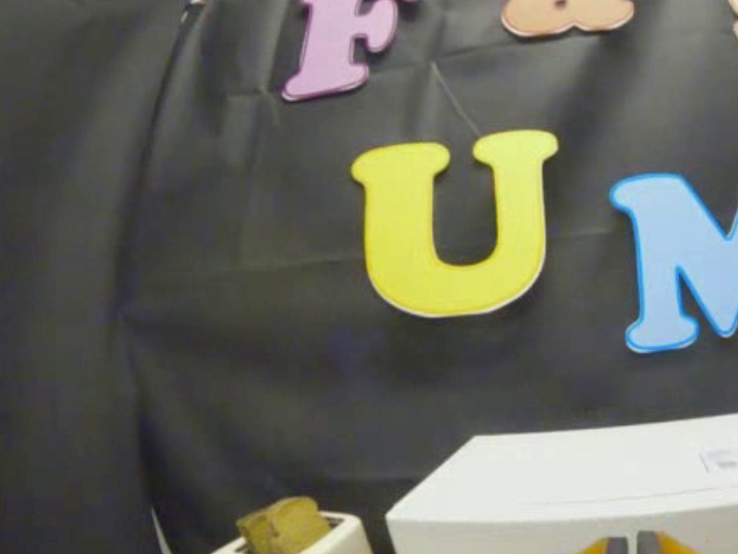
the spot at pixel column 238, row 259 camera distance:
100.8 cm
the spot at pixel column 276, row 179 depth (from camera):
102.1 cm
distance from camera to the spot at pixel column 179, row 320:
101.9 cm
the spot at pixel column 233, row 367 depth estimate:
97.6 cm
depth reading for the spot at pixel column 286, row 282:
97.2 cm
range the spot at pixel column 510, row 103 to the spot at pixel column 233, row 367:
73.5 cm
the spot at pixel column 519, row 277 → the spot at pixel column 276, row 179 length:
50.8 cm
